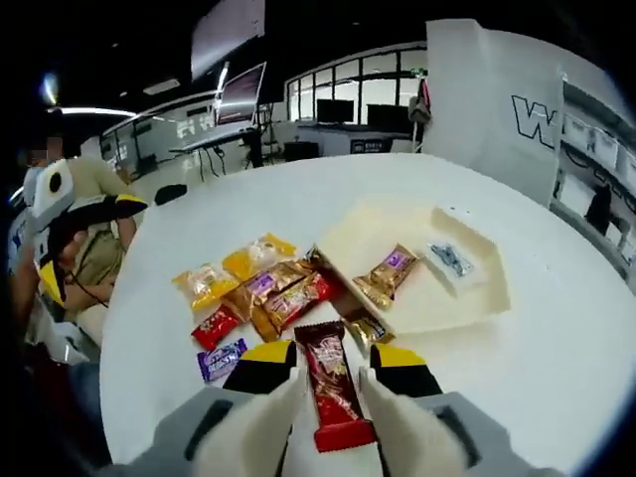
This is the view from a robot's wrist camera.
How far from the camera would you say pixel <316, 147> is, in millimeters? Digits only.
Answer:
2356
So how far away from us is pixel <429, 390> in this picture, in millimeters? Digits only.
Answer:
59
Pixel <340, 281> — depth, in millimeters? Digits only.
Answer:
192
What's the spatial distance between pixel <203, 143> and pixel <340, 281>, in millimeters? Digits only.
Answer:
579
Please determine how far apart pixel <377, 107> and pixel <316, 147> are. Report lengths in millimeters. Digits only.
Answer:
1752
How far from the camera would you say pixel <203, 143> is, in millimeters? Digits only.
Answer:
471
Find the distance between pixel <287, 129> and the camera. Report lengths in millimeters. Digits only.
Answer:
3907
